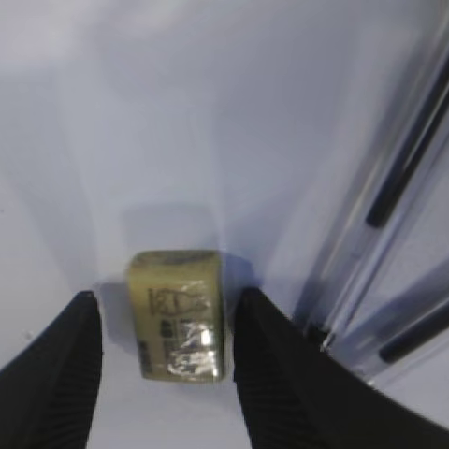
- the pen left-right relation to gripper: right
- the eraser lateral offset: 0.1 inches right
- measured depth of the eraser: 4.4 inches
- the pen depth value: 4.0 inches
